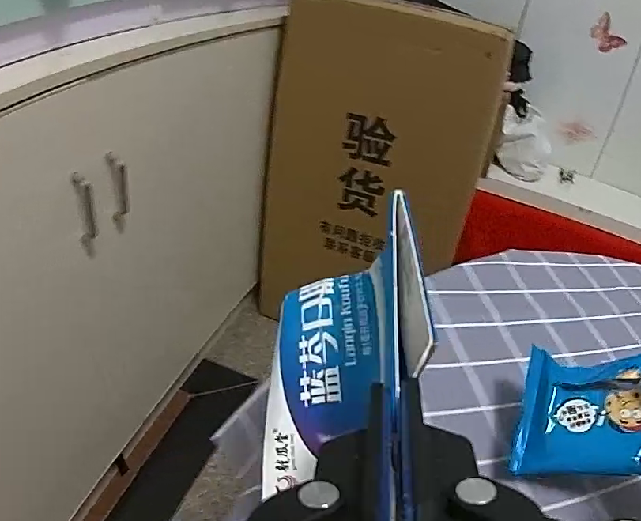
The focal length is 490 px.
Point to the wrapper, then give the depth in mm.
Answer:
(590, 417), 205 mm

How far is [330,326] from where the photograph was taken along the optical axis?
15.3cm

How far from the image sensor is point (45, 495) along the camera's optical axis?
0.637 metres

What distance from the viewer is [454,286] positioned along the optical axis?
1.113 ft

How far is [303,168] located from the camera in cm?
106.0

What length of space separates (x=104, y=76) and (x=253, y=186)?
56.6 centimetres

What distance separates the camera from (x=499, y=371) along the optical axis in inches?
10.72

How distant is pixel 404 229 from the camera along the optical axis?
0.512ft

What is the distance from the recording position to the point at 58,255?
586mm

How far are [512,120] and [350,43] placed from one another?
662mm

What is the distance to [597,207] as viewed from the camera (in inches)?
49.69

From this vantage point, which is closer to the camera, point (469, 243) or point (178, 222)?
point (178, 222)

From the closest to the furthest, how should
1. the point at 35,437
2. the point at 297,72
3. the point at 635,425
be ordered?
the point at 635,425
the point at 35,437
the point at 297,72

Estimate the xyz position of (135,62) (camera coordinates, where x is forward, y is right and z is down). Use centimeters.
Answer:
(60.2, -26.4, -27.1)

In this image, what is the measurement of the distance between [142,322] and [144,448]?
305mm

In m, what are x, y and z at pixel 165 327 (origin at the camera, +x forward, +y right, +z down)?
(0.925, -0.310, 0.130)

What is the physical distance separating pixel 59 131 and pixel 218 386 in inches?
29.38

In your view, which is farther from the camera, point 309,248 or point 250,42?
point 309,248

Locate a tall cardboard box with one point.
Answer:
(385, 125)
